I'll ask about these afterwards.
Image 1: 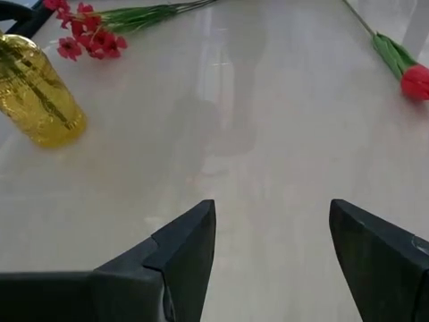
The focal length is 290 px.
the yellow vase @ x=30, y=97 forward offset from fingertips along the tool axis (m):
0.186
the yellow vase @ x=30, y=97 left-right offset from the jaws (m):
0.220 to the left
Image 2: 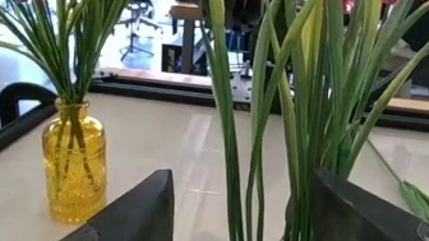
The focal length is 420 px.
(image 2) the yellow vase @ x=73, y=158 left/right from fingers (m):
0.143 to the left
